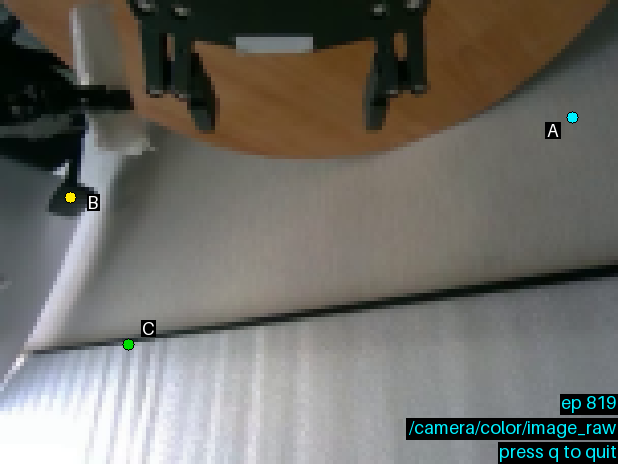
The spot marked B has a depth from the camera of 105.7 cm.
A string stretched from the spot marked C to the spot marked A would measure 90.6 cm.
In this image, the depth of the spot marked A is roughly 44.7 cm.
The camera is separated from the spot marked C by 83.7 cm.
